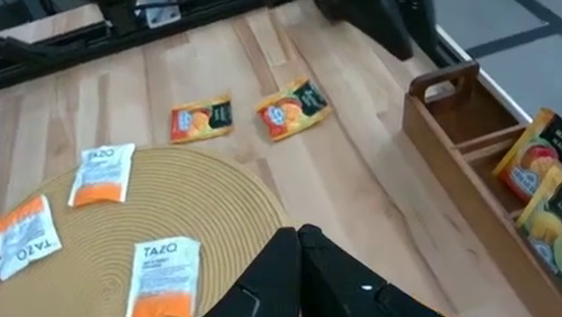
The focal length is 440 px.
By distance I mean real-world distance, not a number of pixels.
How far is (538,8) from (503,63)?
41.4 cm

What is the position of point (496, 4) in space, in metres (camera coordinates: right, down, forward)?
(0.960, -0.683, 2.001)

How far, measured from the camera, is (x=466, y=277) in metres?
0.357

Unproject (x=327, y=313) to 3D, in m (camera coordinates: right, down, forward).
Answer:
(0.008, 0.027, 0.077)

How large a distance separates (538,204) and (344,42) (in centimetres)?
34.8

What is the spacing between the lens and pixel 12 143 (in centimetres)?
56.0

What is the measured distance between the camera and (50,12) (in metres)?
1.564

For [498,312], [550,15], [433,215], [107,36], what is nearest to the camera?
[498,312]

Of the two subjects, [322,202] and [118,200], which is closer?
[322,202]

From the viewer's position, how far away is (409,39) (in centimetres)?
32.9

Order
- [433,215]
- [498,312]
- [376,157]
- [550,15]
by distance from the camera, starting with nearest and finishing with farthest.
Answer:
[498,312]
[433,215]
[376,157]
[550,15]

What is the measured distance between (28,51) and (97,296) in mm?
418

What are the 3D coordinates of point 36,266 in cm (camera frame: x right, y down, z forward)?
(-24.5, 10.8, 42.2)

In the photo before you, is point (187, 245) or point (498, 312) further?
point (187, 245)

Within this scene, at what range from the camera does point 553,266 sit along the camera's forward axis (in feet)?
1.002

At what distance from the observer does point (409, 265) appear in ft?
1.217

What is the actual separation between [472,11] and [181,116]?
1854mm

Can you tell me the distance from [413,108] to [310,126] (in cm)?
11.6

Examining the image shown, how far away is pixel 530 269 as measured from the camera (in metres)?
0.318

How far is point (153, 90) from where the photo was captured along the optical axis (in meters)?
0.587

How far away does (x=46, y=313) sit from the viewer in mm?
387

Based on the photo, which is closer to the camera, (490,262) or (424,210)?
(490,262)

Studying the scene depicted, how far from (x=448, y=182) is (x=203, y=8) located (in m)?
0.460
